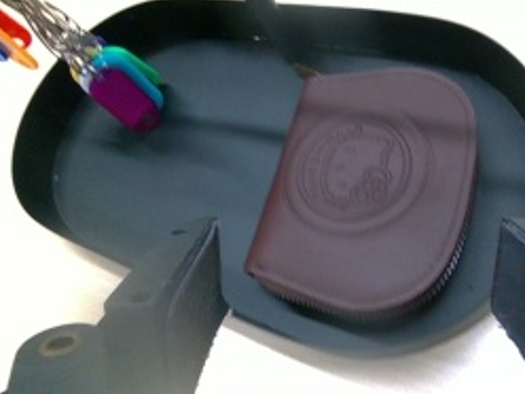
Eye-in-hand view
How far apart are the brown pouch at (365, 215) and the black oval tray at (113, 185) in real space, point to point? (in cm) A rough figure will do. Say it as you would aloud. Sixteen centimetres.
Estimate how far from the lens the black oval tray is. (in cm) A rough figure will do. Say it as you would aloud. Twenty-seven centimetres.
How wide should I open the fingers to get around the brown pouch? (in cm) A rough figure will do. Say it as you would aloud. Eight centimetres.
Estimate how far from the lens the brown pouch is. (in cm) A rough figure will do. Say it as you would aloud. Eighteen centimetres.
